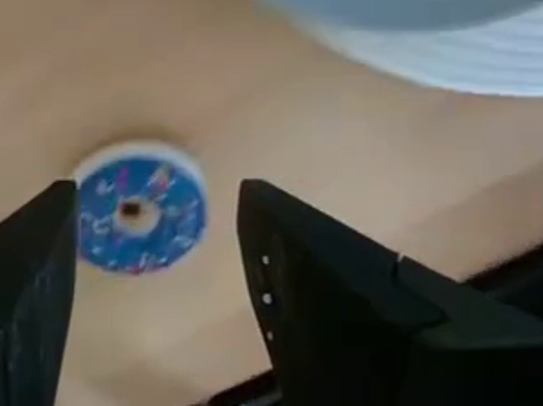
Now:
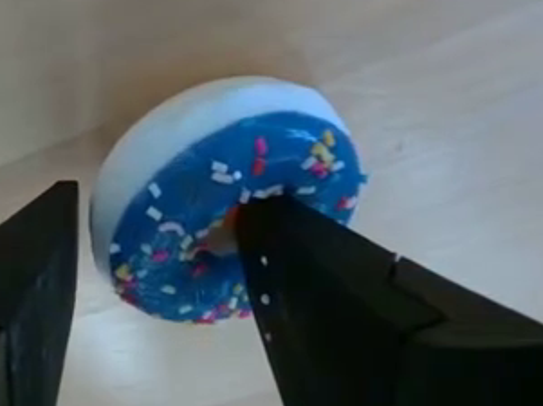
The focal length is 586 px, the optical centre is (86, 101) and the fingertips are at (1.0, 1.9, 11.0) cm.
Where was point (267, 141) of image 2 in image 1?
[154, 176]
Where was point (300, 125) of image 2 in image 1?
[170, 165]
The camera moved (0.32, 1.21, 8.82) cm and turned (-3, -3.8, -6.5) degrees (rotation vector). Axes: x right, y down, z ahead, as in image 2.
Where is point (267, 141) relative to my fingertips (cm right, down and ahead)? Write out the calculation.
In image 1: (154, 176)
Lens distortion: small
Corrected for the turn = (154, 176) rotated by (3, 3.8, 6.5) degrees = (186, 155)
Parallax in x = 186 - 267 = -81 px
Pixels from centre = 186 - 86 = 100 px
Depth = (focal length * move right - pixels from centre * move ahead) / parallax = (586 * 0.32 - 100 * 8.82) / (-81) = (187.52 - 882) / (-81) = -694.48 / (-81) = 8.6 cm
Right of the camera = (x - centre x) * depth / focal length = (267 - 86) * 8.6 / 586 = 2.7 cm
Down from the camera = (y - centre y) * depth / focal length = (141 - 101) * 8.6 / 586 = 0.6 cm
From the fingertips = (right, down, depth) - fingertips = (2.7, 0.6, 8.6) - (1.0, 1.9, 11.0) = (1.7, -1.3, -2.4) cm
Between the fingers? no
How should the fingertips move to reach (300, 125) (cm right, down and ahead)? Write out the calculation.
In image 1: (170, 165)
Lens distortion: small
Corrected for the turn = (170, 165) rotated by (3, 3.8, 6.5) degrees = (203, 146)
Parallax in x = 203 - 300 = -97 px
Pixels from centre = 203 - 86 = 117 px
Depth = (focal length * move right - pixels from centre * move ahead) / parallax = (586 * 0.32 - 117 * 8.82) / (-97) = (187.52 - 1031.94) / (-97) = -844.42 / (-97) = 8.7 cm
Right of the camera = (x - centre x) * depth / focal length = (300 - 86) * 8.7 / 586 = 3.2 cm
Down from the camera = (y - centre y) * depth / focal length = (125 - 101) * 8.7 / 586 = 0.4 cm
From the fingertips = (right, down, depth) - fingertips = (3.2, 0.4, 8.7) - (1.0, 1.9, 11.0) = (2.2, -1.5, -2.3) cm
Between the fingers? no
